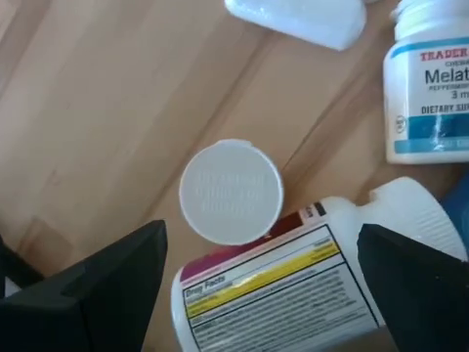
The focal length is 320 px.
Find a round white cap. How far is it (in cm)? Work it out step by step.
Position in the image: (231, 191)
Endpoints: (207, 146), (254, 241)
Span in pixels = √((254 - 207)² + (241 - 146)²) = 106 px
True span ≈ 4.6 cm
Depth = focal length · true span / span in pixels = 320 · 4.6 / 106 = 13.9 cm
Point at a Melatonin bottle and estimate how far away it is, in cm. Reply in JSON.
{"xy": [451, 93], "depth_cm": 14.3}
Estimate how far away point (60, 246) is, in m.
0.224
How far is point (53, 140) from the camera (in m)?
0.222
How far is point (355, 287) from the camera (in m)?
0.136
